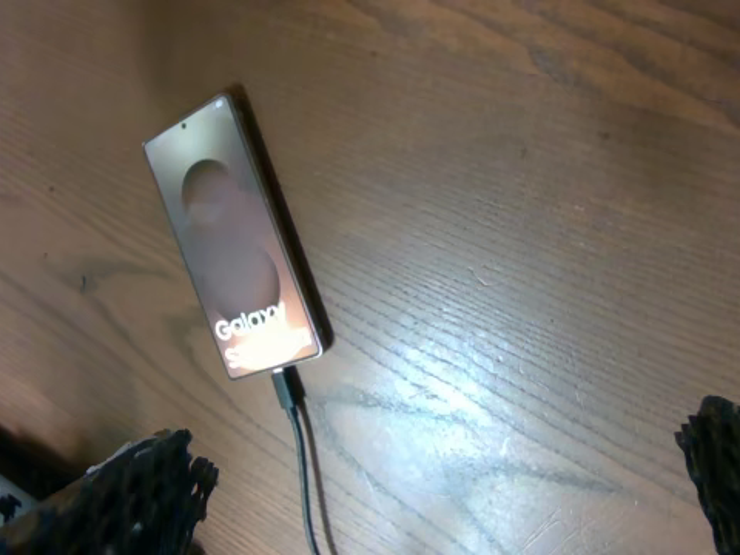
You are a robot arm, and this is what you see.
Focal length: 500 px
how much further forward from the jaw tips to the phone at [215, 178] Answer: Looks like 22 centimetres.
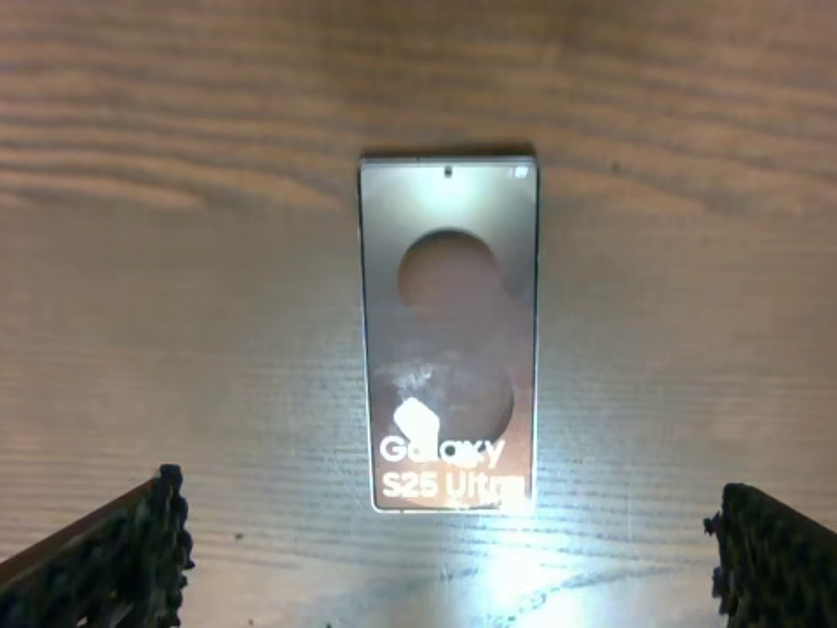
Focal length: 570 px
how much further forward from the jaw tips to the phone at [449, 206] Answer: Looks like 16 centimetres.
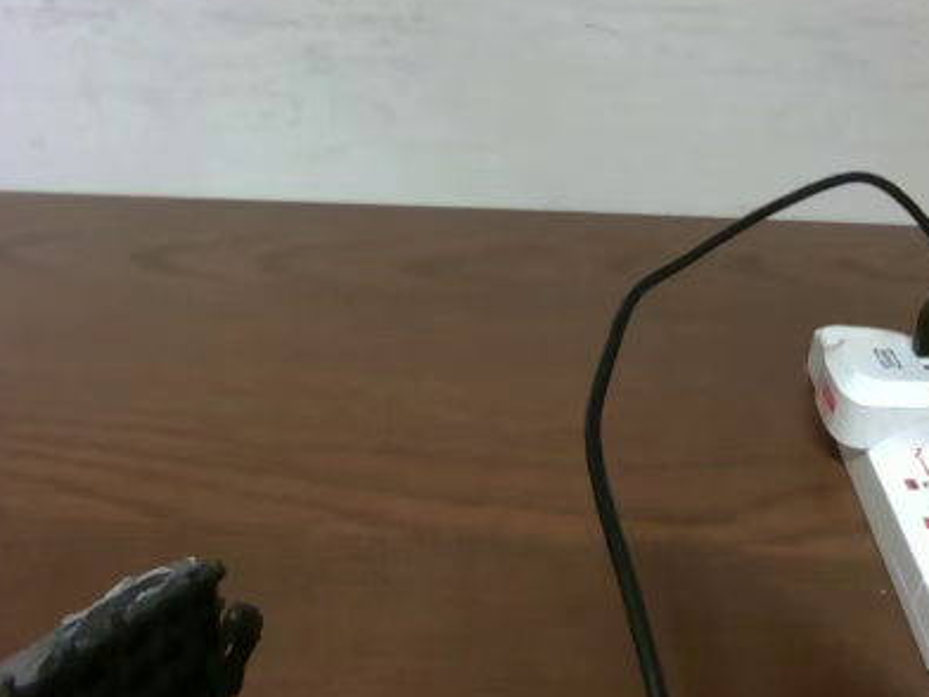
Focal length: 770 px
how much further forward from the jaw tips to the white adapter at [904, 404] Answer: Looks like 23 centimetres.
